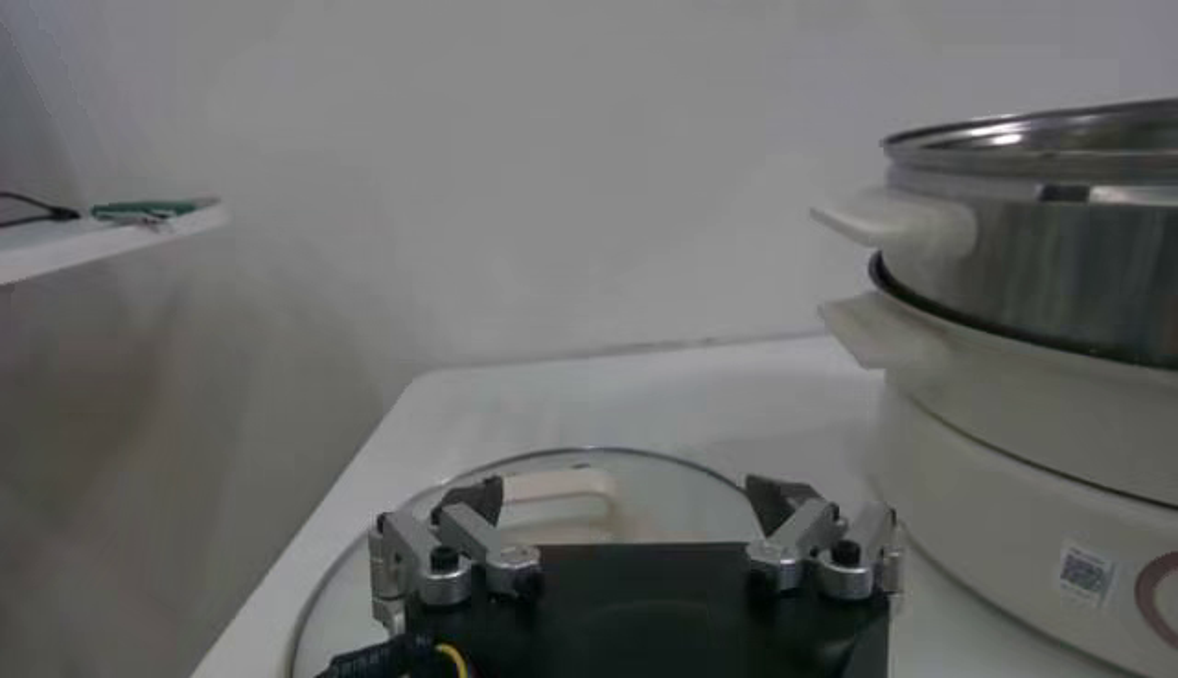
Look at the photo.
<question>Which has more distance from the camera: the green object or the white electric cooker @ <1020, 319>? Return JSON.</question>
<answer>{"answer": "green object"}</answer>
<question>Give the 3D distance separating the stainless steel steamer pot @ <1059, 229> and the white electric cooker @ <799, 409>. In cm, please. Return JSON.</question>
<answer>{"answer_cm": 30.8}</answer>
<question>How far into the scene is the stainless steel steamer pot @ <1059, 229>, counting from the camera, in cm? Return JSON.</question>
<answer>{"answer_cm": 21.9}</answer>
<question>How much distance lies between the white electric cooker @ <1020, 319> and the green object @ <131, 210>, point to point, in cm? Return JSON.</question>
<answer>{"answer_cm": 57.9}</answer>
